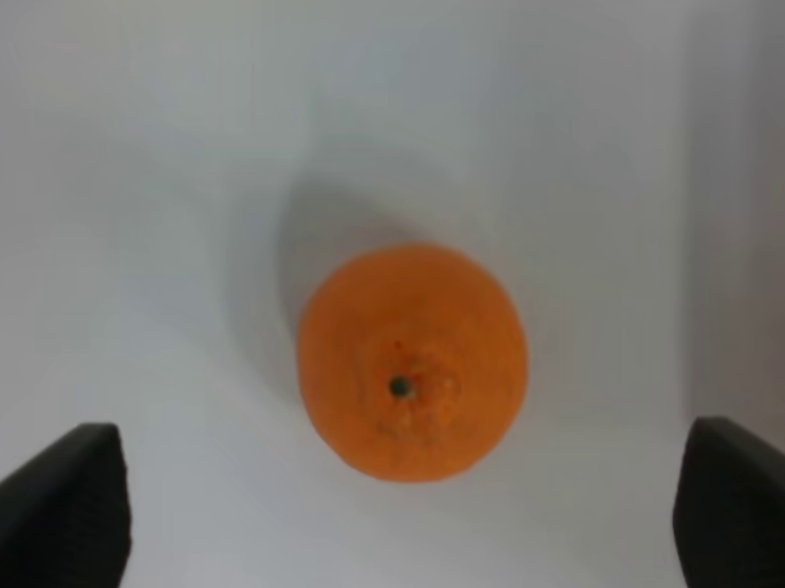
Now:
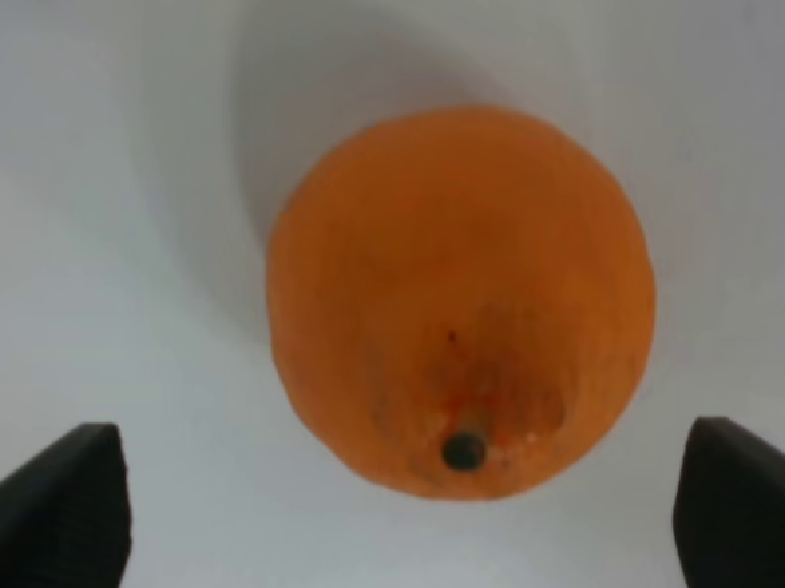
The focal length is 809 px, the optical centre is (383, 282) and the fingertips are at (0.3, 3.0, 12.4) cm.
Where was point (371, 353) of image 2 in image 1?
[356, 362]
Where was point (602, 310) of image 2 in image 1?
[483, 343]
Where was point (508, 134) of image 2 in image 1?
[432, 254]
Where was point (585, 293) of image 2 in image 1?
[473, 331]
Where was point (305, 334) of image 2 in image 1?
[320, 364]
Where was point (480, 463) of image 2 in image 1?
[409, 391]
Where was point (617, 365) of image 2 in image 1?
[495, 377]
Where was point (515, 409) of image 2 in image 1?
[433, 382]
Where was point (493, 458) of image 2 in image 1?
[423, 412]
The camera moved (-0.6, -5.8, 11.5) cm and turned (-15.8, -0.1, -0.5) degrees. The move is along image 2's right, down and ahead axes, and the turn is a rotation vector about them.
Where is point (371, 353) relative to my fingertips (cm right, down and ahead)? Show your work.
Match in image 1: (356, 362)
Lens distortion: small
Without the rotation = (356, 362) rotated by (15.8, 0.1, 0.5) degrees = (357, 137)
Disparity in y = 137 - 353 = -216 px
Pixels from centre = 137 - 282 = -145 px
Depth = (focal length * move down - pixels from centre * move ahead) / disparity = (809 * (-5.8) - (-145) * 11.5) / (-216) = (-4692.2 - (-1667.5)) / (-216) = -3024.7 / (-216) = 14.0 cm
Right of the camera = (x - centre x) * depth / focal length = (371 - 383) * 14.0 / 809 = -0.2 cm
Down from the camera = (y - centre y) * depth / focal length = (353 - 282) * 14.0 / 809 = 1.2 cm
From the fingertips = (right, down, depth) - fingertips = (-0.2, 1.2, 14.0) - (0.3, 3.0, 12.4) = (-0.5, -1.8, 1.6) cm
If I closed now, would that point be between the fingertips? no
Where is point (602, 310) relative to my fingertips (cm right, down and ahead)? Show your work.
Match in image 1: (483, 343)
Lens distortion: small
Without the rotation = (483, 343) rotated by (15.8, 0.1, 0.5) degrees = (487, 118)
Disparity in y = 118 - 310 = -192 px
Pixels from centre = 118 - 282 = -164 px
Depth = (focal length * move down - pixels from centre * move ahead) / disparity = (809 * (-5.8) - (-164) * 11.5) / (-192) = (-4692.2 - (-1886)) / (-192) = -2806.2 / (-192) = 14.6 cm
Right of the camera = (x - centre x) * depth / focal length = (602 - 383) * 14.6 / 809 = 4.0 cm
Down from the camera = (y - centre y) * depth / focal length = (310 - 282) * 14.6 / 809 = 0.5 cm
From the fingertips = (right, down, depth) - fingertips = (4.0, 0.5, 14.6) - (0.3, 3.0, 12.4) = (3.7, -2.5, 2.2) cm
If I closed now, would that point be between the fingertips? no
